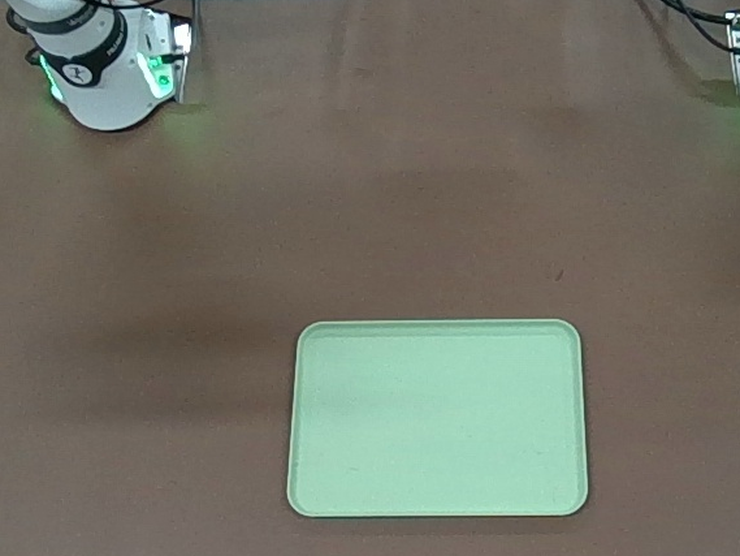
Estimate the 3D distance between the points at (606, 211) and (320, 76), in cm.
49.7
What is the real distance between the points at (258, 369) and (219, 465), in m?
0.140
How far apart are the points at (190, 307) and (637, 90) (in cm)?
74.8
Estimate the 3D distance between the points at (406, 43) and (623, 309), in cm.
55.1
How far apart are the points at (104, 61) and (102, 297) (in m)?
0.328
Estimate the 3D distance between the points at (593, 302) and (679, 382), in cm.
16.0
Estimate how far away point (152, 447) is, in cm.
112.7
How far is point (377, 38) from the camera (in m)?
1.345
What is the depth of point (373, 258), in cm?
122.1
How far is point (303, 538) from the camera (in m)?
1.081
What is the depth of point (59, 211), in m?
1.257
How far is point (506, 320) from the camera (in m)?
1.174
